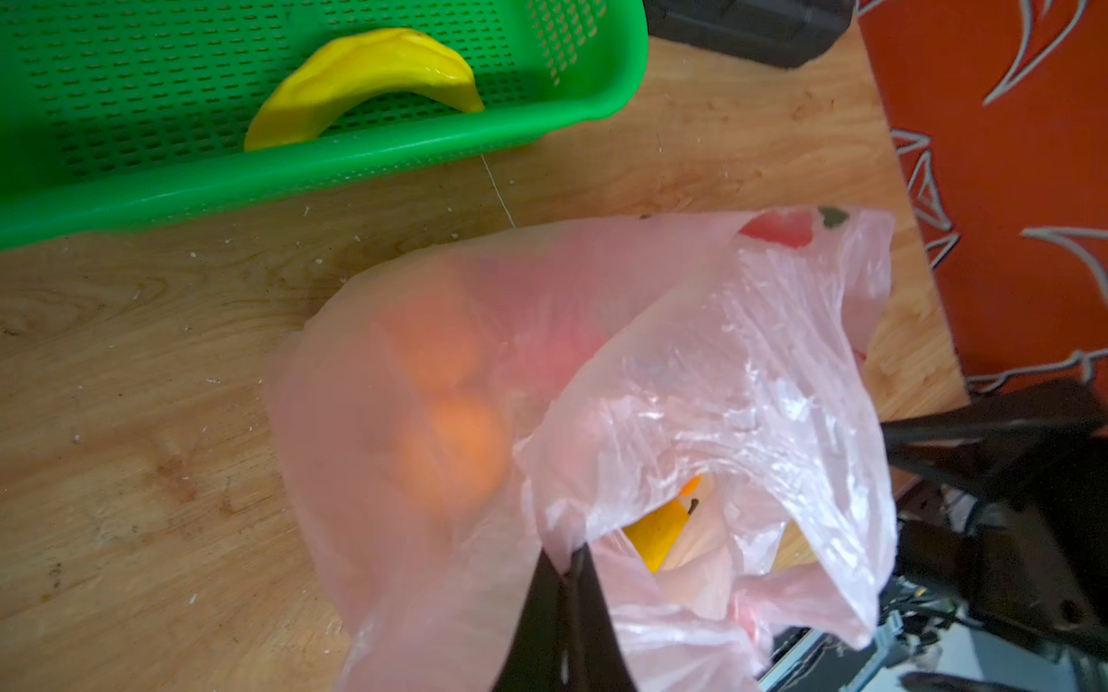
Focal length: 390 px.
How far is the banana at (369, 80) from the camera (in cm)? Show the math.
Physical span: about 12.0 cm
Endpoints: (268, 98), (467, 64)
Apparent span = sqrt((467 - 268)^2 + (98 - 64)^2) = 202 px
Distance from the camera = focal length * physical span / apparent span = 390 * 12.0 / 202 = 23.2 cm
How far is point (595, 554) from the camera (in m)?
0.10
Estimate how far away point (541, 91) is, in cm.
31.1
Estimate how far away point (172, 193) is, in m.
0.15
